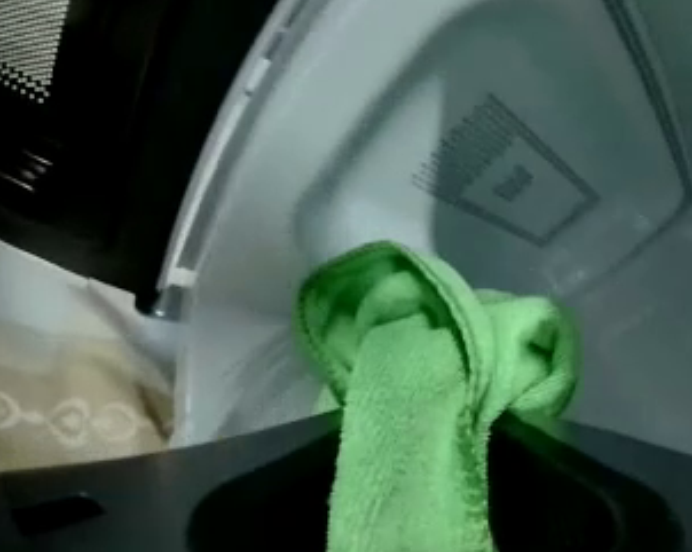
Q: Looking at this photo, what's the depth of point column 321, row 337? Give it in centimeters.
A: About 12.0 centimeters
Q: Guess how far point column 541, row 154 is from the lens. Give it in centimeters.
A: About 14.3 centimeters
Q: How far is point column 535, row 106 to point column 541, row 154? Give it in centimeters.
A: About 3.7 centimeters
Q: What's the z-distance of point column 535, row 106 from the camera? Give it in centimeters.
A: About 11.4 centimeters
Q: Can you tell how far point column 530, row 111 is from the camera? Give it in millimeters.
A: About 117 millimeters
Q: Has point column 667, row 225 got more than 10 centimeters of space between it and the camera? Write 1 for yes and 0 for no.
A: 1
